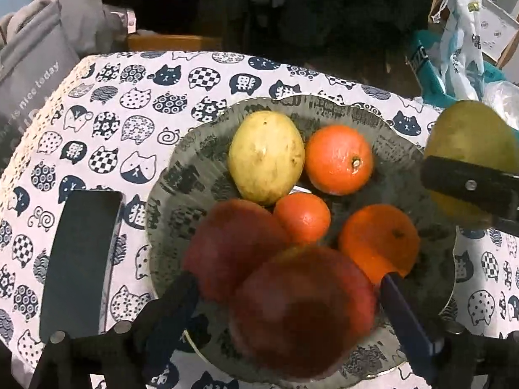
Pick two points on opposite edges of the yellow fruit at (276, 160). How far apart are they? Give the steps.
Actual span ~ 6.0 cm
Opposite edges: (230, 145), (302, 169)
Span in the image = sqrt((302 - 230)**2 + (169 - 145)**2) = 76 px
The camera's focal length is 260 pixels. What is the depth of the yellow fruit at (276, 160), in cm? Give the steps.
Depth = focal length * actual span / span in the image = 260 * 6.0 / 76 = 20.5 cm
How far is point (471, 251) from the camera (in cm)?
21.3
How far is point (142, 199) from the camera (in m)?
0.222
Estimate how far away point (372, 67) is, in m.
0.595
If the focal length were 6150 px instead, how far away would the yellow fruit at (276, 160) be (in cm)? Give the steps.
Depth = focal length * actual span / span in the image = 6150 * 6.0 / 76 = 485.5 cm
